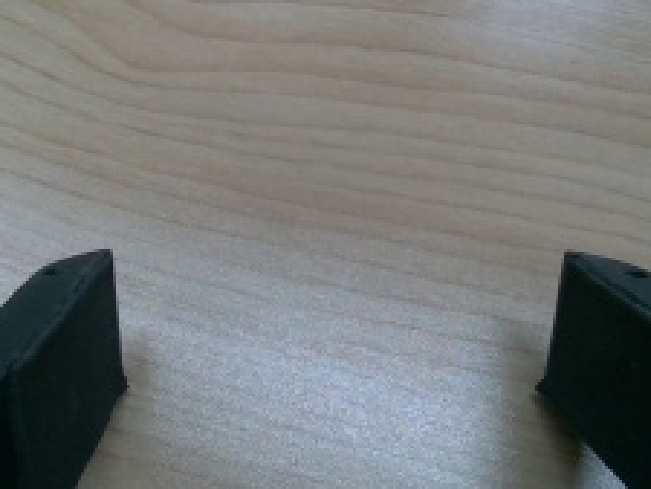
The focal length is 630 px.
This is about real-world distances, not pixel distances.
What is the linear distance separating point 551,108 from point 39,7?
121 mm

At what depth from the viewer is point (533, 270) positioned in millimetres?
118

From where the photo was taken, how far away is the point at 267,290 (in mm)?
113

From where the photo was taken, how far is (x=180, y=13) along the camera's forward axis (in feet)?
0.486

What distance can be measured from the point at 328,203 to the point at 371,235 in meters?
0.011

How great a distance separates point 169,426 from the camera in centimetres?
10.0

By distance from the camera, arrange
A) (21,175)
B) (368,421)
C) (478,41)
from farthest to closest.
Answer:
(478,41) > (21,175) > (368,421)

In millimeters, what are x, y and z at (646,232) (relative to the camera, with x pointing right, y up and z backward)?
(61, 2, -124)

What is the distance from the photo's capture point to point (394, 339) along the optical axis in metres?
0.110

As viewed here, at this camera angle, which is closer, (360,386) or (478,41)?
(360,386)

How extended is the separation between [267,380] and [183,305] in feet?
0.067

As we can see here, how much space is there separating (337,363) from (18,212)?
0.068m

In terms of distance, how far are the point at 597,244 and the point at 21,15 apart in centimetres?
13.7

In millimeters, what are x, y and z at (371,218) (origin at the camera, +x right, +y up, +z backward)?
(9, 5, -122)

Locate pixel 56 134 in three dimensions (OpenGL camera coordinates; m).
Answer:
(-0.056, 0.023, -0.128)

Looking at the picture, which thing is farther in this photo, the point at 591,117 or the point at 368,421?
the point at 591,117

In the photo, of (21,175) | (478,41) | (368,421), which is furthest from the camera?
(478,41)

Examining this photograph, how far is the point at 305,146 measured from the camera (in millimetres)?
130

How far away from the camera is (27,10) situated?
5.78 inches

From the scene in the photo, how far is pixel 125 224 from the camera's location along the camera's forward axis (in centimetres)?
11.8

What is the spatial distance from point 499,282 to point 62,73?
0.103m

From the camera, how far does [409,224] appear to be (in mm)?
122
